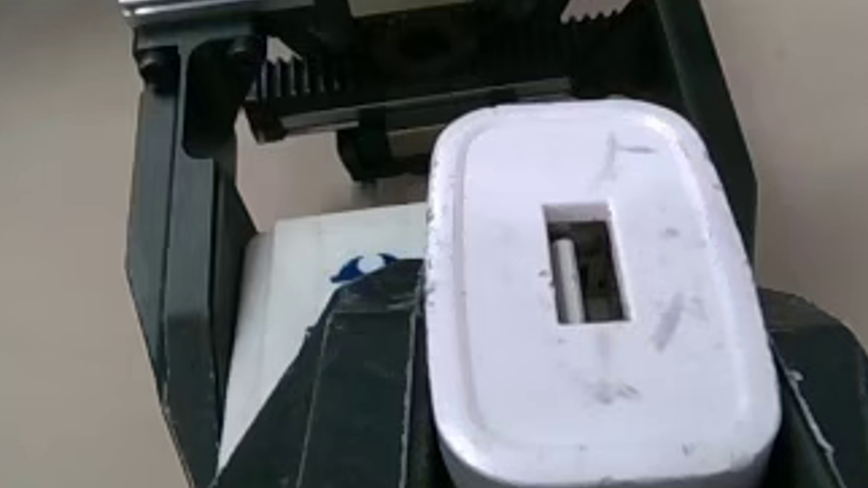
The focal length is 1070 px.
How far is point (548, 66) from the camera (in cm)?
16.8
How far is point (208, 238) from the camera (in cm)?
13.8
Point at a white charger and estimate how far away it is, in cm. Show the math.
Location: (597, 346)
Edge pixels: (443, 447), (776, 421)
Size in the image = sqrt((776 - 443)**2 + (447 - 421)**2) = 334 px
True size ~ 2.1 cm
Depth = focal length * true size / size in the image = 1070 * 2.1 / 334 = 6.7 cm
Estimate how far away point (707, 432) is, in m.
0.066
